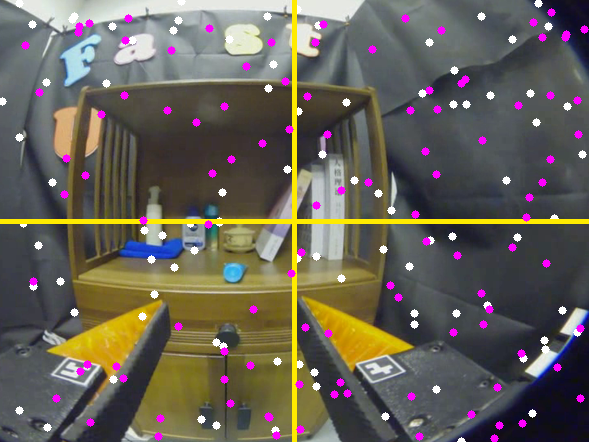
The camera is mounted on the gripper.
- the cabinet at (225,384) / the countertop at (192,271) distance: 27.0 cm
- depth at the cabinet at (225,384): 38.9 cm
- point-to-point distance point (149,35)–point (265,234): 136.1 cm
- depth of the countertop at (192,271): 46.7 cm
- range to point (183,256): 58.6 cm
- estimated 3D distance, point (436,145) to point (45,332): 200.0 cm
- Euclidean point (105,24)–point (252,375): 192.7 cm
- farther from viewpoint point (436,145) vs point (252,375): Point (436,145)
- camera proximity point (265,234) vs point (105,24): Point (265,234)
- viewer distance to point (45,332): 74.1 cm
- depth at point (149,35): 89.1 cm
